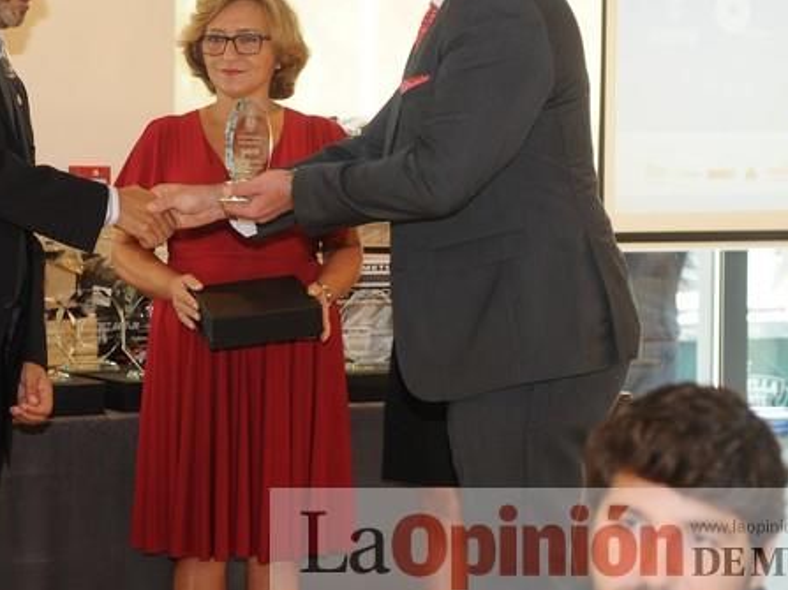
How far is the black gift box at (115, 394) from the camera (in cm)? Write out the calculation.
Edge pixels: (80, 375), (141, 375)
True span ~ 14.9 cm
Apparent span = 141 - 80 = 61 px
Focal length ~ 1670 px
Distance from the camera = focal length * true span / apparent span = 1670 * 14.9 / 61 = 407.9 cm
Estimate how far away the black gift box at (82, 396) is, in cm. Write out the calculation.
Edge pixels: (53, 396), (105, 396)
True span ~ 12.6 cm
Apparent span = 105 - 53 = 52 px
Distance from the camera = focal length * true span / apparent span = 1670 * 12.6 / 52 = 404.7 cm
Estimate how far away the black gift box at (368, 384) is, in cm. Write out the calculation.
Edge pixels: (347, 386), (389, 386)
True span ~ 11.0 cm
Apparent span = 389 - 347 = 42 px
Distance from the camera = focal length * true span / apparent span = 1670 * 11.0 / 42 = 437.4 cm
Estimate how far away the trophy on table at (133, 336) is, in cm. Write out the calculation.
Edge pixels: (133, 286), (133, 371)
True span ~ 22.6 cm
Apparent span = 371 - 286 = 85 px
Distance from the camera = focal length * true span / apparent span = 1670 * 22.6 / 85 = 444.0 cm
